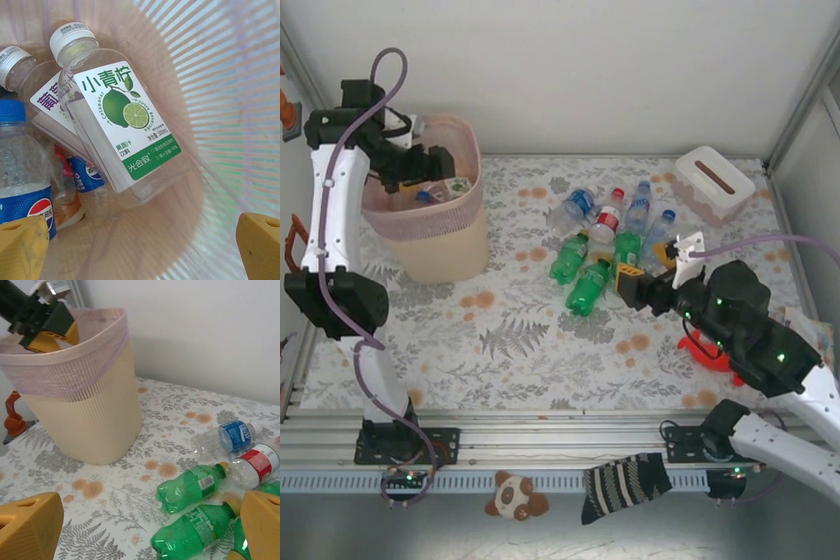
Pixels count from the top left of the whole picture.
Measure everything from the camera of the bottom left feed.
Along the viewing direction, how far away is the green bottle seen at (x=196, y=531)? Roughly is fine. Approximately 343 mm
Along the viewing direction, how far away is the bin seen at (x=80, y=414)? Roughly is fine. Approximately 454 mm
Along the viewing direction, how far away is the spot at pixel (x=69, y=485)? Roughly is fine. Approximately 540 mm
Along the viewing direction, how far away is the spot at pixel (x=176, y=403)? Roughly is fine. Approximately 703 mm
